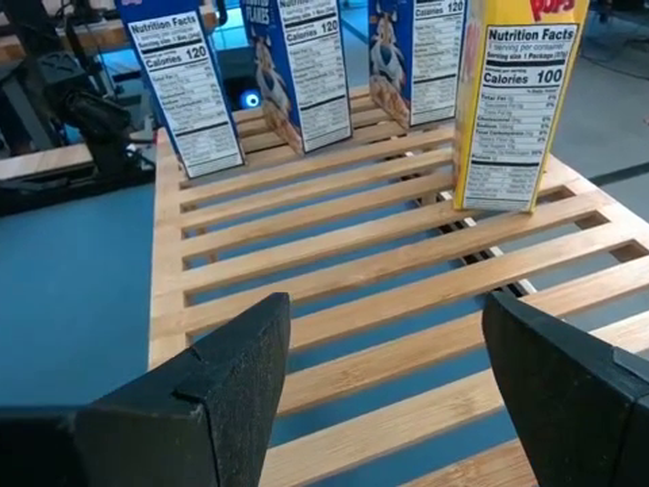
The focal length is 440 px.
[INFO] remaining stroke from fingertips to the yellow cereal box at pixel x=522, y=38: 0.097 meters
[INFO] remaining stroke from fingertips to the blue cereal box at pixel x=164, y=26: 0.164 meters
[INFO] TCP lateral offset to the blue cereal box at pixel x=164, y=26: 0.113 meters left
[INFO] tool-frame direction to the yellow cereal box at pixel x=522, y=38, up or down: up
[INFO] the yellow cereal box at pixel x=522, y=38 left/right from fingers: 0.057 meters right
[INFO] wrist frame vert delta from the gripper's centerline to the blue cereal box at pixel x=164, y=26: 0.082 meters up
